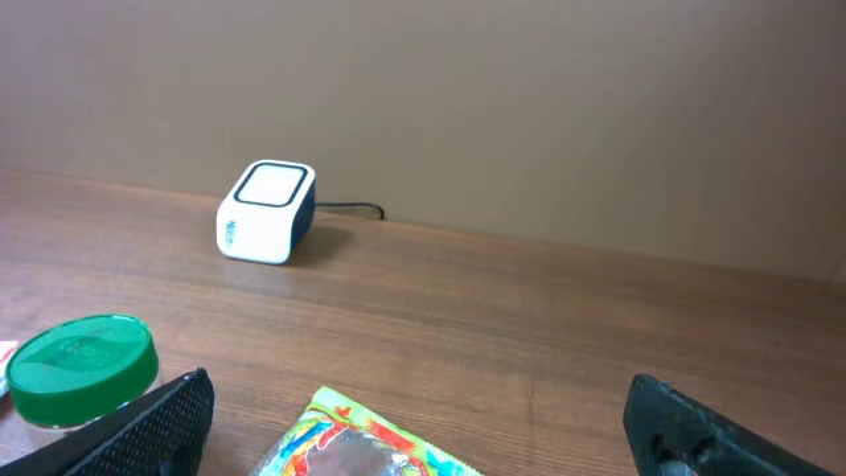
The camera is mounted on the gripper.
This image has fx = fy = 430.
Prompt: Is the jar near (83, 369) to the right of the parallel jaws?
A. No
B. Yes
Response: A. No

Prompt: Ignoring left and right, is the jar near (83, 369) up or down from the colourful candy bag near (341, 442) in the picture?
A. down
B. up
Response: B. up

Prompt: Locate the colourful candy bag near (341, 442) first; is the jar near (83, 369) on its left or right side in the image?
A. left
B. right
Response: A. left

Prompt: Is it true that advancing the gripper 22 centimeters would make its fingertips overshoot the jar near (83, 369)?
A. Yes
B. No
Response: A. Yes

